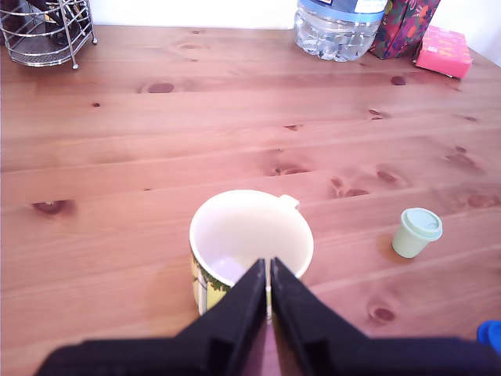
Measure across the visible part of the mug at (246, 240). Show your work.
Real size ≈ 8.4 cm
Opposite edges: (191, 261), (303, 219)
Size in the image = √((303 − 191)² + (261 − 219)²) = 120 px
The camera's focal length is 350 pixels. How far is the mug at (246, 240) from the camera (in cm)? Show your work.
Distance from the camera = focal length × real size / size in the image = 350 × 8.4 / 120 = 24.5 cm
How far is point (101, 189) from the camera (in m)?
0.35
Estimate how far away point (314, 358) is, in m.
0.06
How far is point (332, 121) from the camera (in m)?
0.50
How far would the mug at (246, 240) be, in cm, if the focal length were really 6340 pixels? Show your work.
Distance from the camera = focal length × real size / size in the image = 6340 × 8.4 / 120 = 443.8 cm
